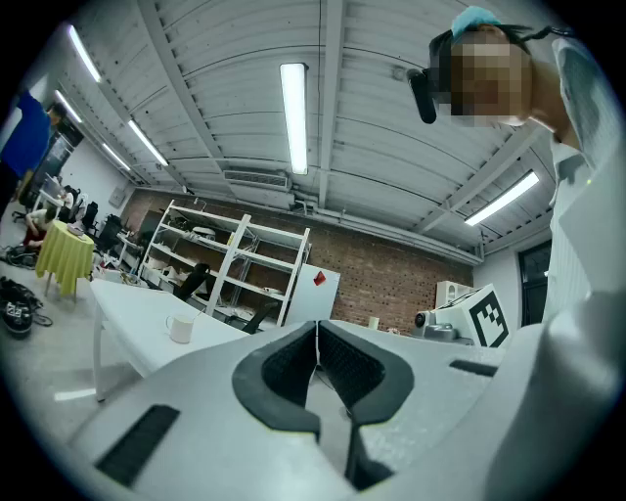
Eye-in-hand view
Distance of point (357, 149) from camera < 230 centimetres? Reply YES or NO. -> YES.
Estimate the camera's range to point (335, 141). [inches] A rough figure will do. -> 64 inches, roughly.
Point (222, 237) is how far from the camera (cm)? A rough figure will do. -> It's 280 centimetres away.
